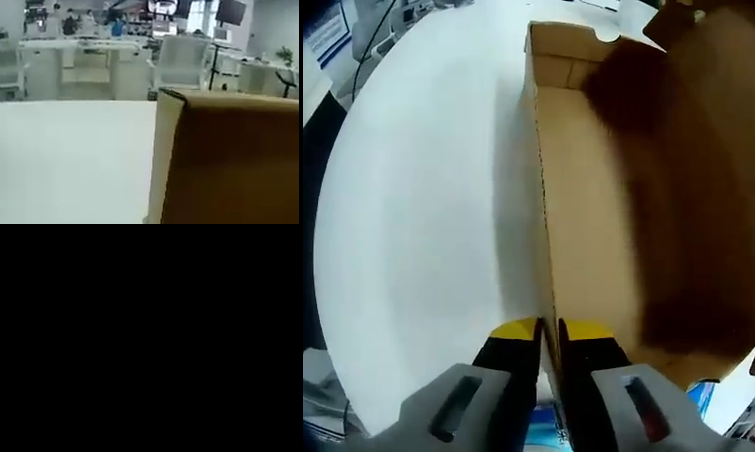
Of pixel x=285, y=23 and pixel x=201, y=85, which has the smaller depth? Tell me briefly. It's pixel x=201, y=85.
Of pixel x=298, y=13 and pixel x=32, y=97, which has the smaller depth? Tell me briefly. It's pixel x=32, y=97.
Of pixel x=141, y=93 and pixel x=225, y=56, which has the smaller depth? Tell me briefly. It's pixel x=141, y=93.
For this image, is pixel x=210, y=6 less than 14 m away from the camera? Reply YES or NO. YES.
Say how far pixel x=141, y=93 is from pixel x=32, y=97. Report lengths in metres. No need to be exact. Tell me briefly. Approximately 1.3 m.
